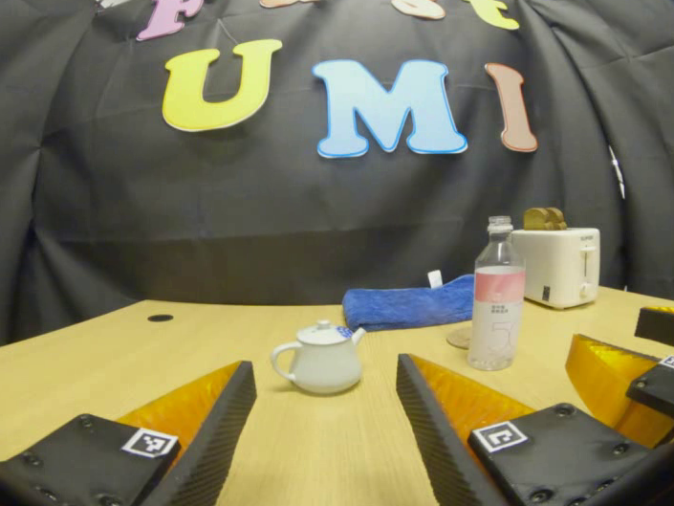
Estimate the camera's range to point 577,200. Use centimetres.
Answer:
72.2
I need the actual distance from the round brownish coaster at 460,337 to point 508,117, not the on-screen one. Use centimetres. Not visible? Then just say 'absent'.
Answer:
69.8
How far apart, point to point, are point 545,340 and point 156,396? Use centimetres.
Answer:
55.3
Where in the image can you see the small white ceramic teapot? Not visible? Then just say 'absent'.
Answer:
319,358
Camera distance of the pink label? Use centimetres. Not visible? Then just say 'absent'.
Answer:
31.9
